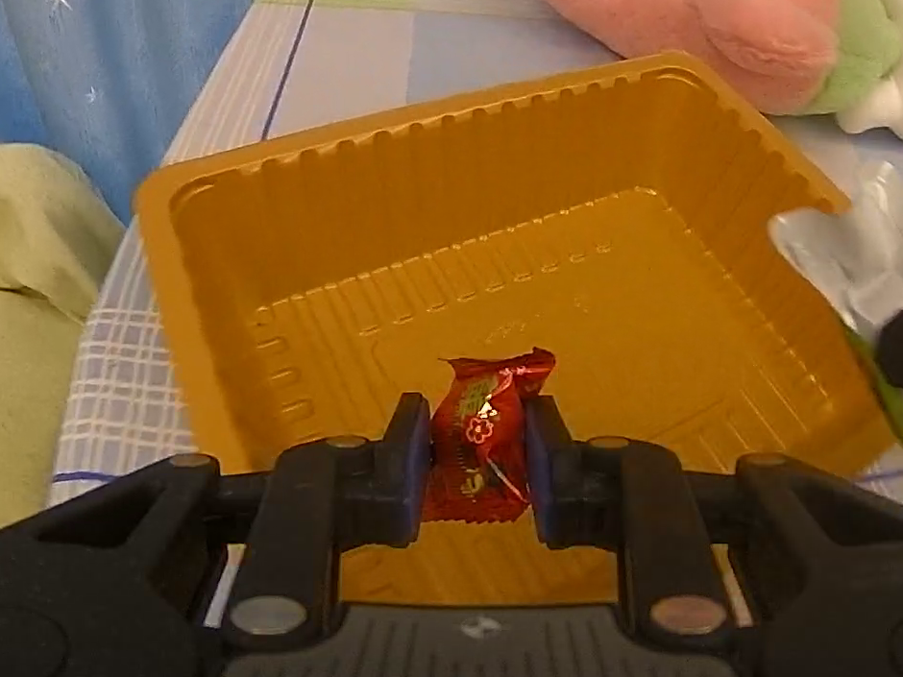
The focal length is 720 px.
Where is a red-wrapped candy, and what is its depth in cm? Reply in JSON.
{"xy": [484, 446], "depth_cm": 14.1}
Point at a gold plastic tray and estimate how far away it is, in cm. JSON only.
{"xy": [268, 244], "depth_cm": 28.6}
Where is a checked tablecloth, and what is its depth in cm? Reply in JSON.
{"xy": [364, 33], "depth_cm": 46.1}
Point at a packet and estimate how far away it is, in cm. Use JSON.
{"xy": [864, 253], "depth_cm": 16.7}
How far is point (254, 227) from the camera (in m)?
0.279
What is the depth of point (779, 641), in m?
0.053
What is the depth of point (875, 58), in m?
0.381
